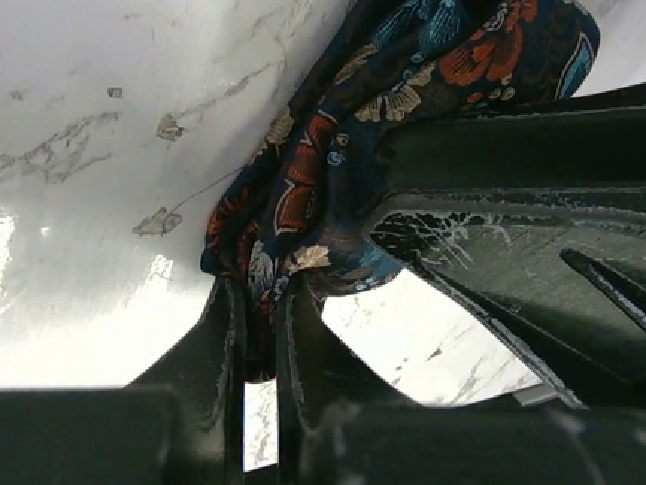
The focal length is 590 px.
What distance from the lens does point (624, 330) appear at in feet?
0.39

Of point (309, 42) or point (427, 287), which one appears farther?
point (427, 287)

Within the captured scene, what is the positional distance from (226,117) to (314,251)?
0.03 m

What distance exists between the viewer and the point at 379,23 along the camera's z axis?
0.388ft

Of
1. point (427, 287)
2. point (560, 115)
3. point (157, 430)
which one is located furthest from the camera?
point (427, 287)

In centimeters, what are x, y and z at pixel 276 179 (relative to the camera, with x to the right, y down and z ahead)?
(-1.0, -1.3, 12.3)

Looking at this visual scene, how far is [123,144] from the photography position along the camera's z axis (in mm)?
109

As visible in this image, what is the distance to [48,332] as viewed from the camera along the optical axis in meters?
0.13

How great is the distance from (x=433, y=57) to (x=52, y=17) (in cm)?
6.9

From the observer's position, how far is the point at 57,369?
144 millimetres

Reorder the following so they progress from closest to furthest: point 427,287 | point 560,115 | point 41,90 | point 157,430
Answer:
point 157,430, point 41,90, point 560,115, point 427,287

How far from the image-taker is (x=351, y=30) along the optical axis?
4.64 inches

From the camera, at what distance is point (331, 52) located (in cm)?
12.0

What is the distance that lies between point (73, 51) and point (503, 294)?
0.300 feet

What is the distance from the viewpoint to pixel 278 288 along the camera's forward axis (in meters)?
0.13

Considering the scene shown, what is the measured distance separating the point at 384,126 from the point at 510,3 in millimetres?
32

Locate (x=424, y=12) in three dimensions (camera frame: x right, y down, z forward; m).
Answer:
(0.020, -0.045, 0.113)

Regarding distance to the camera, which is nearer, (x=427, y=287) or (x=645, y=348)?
(x=645, y=348)

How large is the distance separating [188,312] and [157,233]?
0.111 ft

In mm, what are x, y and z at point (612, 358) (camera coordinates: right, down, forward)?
(58, 23, 125)

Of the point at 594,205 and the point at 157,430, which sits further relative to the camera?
the point at 594,205

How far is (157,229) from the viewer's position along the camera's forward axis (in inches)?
5.10

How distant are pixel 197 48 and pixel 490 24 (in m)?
0.06
